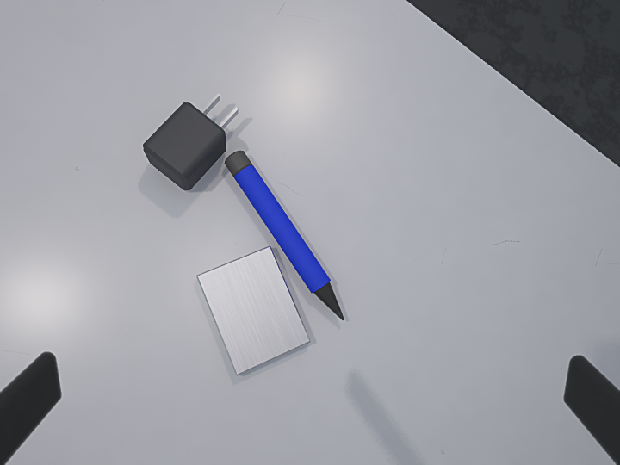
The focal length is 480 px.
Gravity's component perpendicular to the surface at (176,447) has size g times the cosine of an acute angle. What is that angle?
0°
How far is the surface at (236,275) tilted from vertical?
90°
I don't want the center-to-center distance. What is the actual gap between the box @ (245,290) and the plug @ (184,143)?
5 cm
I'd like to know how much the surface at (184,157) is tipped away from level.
0°
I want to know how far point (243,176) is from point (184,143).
4 cm
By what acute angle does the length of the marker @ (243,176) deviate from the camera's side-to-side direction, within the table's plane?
56°
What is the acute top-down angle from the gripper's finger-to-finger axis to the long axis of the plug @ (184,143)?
53°
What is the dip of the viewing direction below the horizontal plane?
76°
